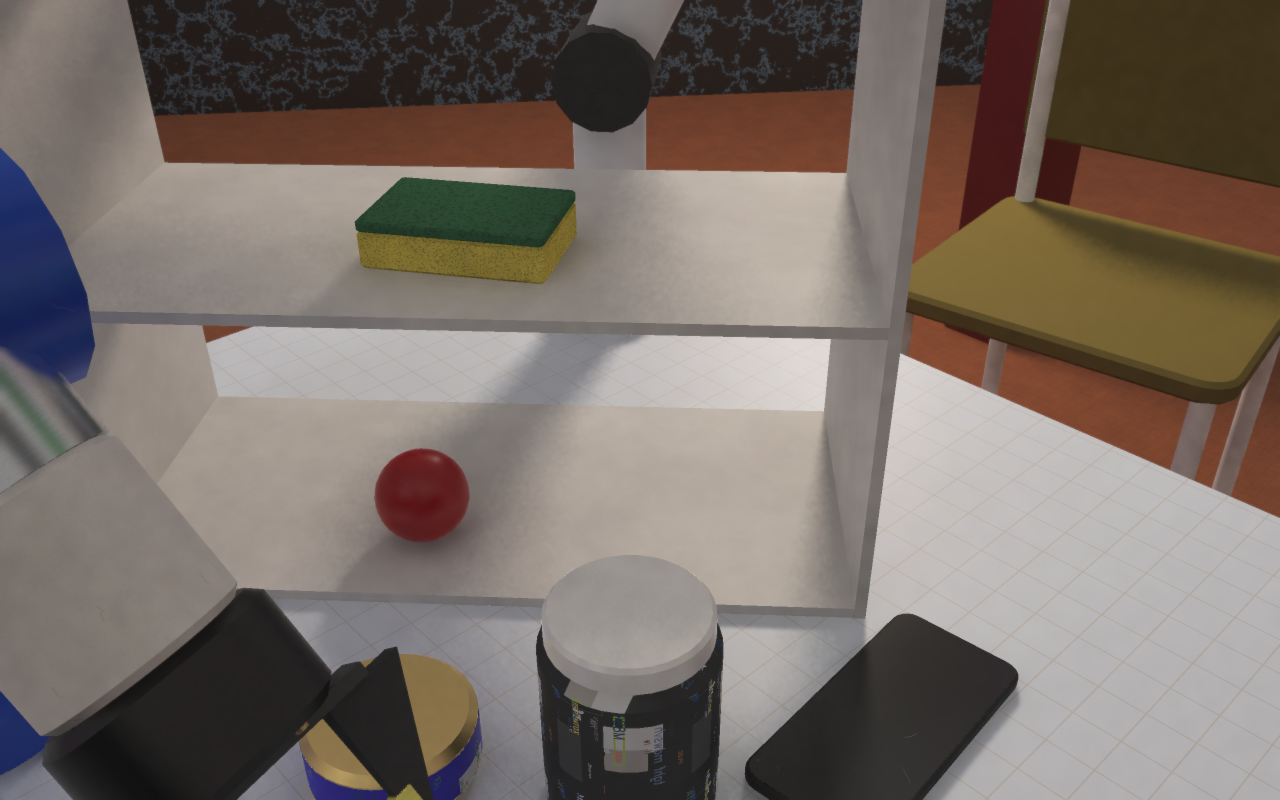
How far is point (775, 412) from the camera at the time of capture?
831 millimetres

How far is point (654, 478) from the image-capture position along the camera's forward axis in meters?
0.76

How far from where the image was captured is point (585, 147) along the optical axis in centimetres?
91.0

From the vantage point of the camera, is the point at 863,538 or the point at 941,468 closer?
the point at 863,538

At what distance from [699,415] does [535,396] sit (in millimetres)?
127

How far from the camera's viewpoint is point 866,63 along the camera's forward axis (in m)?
0.66

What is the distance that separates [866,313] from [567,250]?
0.17m

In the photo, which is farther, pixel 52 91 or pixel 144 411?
pixel 144 411

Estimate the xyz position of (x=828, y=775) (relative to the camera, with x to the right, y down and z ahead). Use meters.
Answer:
(0.090, 0.180, 0.552)

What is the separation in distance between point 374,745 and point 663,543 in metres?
0.33

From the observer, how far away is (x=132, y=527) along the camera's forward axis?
339 millimetres

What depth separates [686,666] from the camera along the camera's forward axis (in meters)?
0.47

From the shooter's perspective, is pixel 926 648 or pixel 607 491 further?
pixel 607 491

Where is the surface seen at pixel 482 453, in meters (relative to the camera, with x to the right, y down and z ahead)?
(-0.108, 0.037, 0.788)

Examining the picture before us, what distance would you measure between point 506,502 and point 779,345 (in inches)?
11.59

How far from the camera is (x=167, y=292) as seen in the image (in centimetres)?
59.6

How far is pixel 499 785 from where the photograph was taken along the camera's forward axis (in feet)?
1.83
